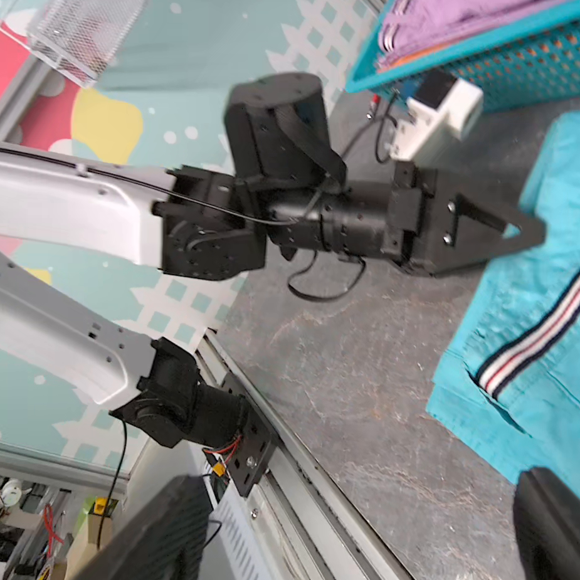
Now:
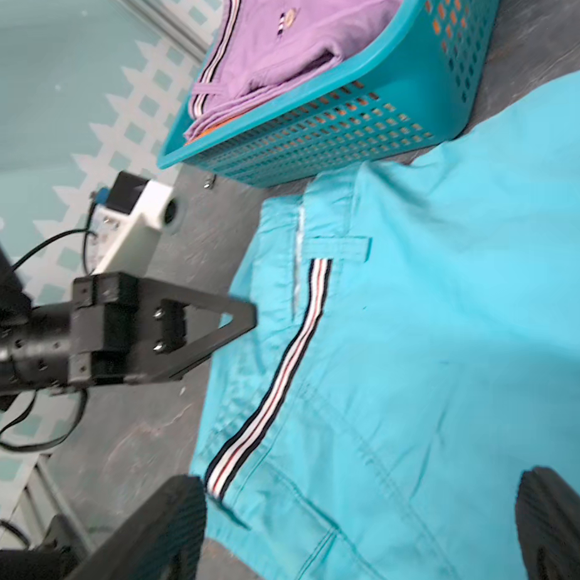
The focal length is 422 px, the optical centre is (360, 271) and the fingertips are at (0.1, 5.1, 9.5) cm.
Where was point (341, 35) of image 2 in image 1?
out of view
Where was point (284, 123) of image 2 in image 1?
[493, 54]
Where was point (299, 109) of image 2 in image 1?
[520, 40]
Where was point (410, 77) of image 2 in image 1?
out of view
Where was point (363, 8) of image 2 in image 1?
out of view
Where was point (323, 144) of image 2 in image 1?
[521, 77]
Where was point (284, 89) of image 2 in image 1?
[508, 20]
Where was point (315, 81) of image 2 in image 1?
[553, 11]
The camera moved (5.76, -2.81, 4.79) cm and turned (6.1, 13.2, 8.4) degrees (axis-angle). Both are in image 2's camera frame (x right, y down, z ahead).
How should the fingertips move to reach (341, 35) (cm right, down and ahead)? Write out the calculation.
Match in image 1: out of view, so can't triangulate
Depth by eye: about 23.4 cm
Right of the camera: about -1.1 cm
Down from the camera: about -12.2 cm
Offset = (right, down, depth) - fingertips = (-1.1, -12.2, 23.4) - (0.1, 5.1, 9.5) = (-1.2, -17.3, 13.9) cm
Between the fingers? no
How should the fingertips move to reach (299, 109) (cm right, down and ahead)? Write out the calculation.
Match in image 1: (520, 40)
Lens distortion: small
Without the rotation = (520, 40) rotated by (-6.1, -13.2, -8.4) degrees = (383, 93)
Disparity in x = 383 - 299 = 84 px
Pixels from centre = 383 - 360 = 23 px
Depth = (focal length * move right - pixels from centre * move ahead) / disparity = (422 * 5.76 - 23 * 4.79) / 84 = (2430.72 - 110.17) / 84 = 2320.55 / 84 = 27.6 cm
Right of the camera: about -4.0 cm
Down from the camera: about -9.9 cm
Offset = (right, down, depth) - fingertips = (-4.0, -9.9, 27.6) - (0.1, 5.1, 9.5) = (-4.1, -15.0, 18.1) cm
Between the fingers? no
